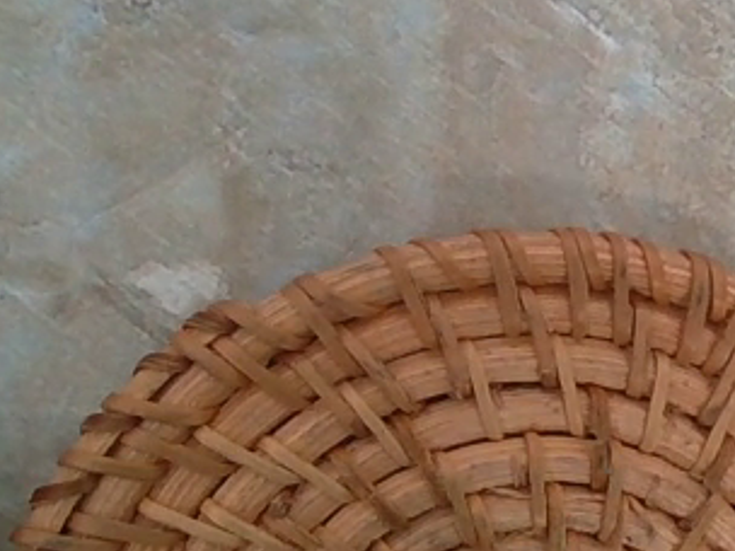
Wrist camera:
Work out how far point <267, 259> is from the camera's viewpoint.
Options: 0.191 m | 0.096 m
0.096 m
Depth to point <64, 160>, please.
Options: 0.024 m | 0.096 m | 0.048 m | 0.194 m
0.096 m
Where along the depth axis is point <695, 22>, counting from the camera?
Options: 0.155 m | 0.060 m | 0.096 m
0.096 m
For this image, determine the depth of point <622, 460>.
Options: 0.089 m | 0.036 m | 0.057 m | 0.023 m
0.089 m
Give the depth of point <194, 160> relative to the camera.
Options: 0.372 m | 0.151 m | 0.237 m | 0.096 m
0.096 m
